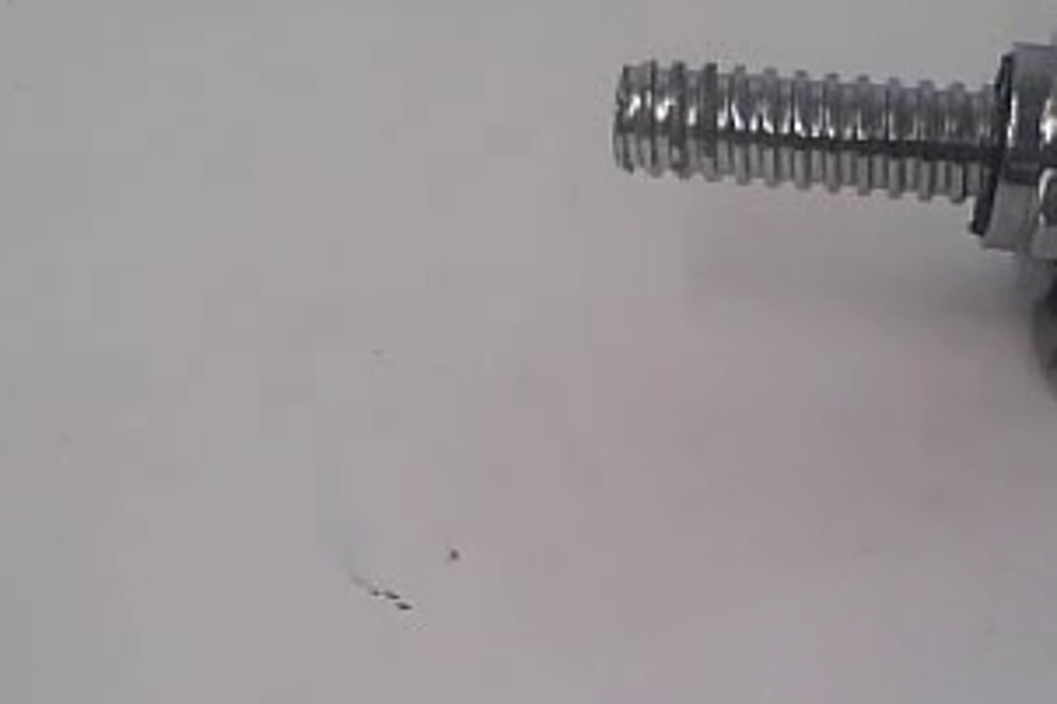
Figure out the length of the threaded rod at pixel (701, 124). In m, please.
0.078 m.

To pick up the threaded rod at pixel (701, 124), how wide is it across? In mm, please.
21 mm.

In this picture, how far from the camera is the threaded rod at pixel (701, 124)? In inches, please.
14.0 in.

